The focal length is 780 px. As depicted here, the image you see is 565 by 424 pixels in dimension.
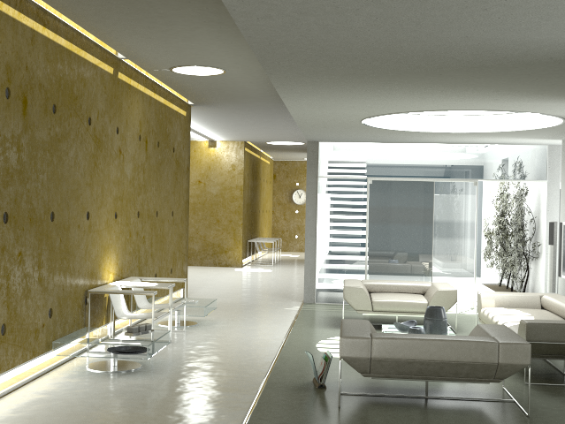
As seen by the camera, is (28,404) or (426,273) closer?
(28,404)

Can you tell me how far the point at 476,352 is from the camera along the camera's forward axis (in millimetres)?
6103

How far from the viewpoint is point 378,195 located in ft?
42.5

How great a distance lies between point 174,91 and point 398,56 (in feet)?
22.9

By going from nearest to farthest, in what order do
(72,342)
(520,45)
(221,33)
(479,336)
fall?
(520,45), (479,336), (72,342), (221,33)

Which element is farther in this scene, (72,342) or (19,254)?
(72,342)

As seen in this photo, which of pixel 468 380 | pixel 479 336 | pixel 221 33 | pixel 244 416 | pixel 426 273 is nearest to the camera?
pixel 244 416

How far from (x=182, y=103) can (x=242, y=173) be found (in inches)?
301

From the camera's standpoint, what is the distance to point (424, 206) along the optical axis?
42.3 feet

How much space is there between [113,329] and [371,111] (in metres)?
3.75

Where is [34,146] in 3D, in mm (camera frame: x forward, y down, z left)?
(6797, -573, 2163)

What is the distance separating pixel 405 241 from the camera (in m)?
12.9

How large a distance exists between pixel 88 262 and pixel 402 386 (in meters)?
3.54

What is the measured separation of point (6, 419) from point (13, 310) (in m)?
1.08

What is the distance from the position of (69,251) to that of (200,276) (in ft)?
32.8

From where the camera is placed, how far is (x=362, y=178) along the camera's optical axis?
13.0 meters

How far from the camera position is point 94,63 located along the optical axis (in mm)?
8349

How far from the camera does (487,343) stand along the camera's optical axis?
6.10m

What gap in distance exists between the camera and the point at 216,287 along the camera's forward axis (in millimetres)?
15242

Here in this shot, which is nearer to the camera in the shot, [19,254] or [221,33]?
[19,254]

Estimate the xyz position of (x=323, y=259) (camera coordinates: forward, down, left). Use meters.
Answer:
(13.07, 0.79, -0.68)

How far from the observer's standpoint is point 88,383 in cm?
683

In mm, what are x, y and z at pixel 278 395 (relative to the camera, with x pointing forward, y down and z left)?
(6591, 1544, 38)
